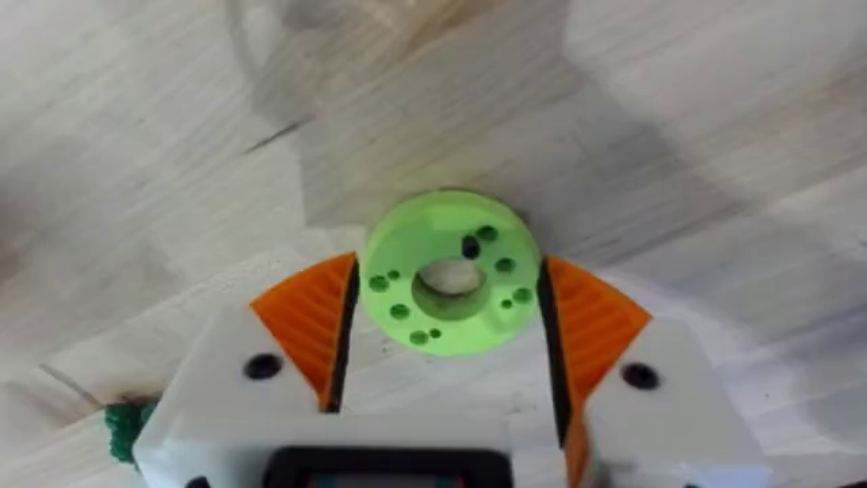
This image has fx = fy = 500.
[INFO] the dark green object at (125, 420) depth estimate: 30 centimeters
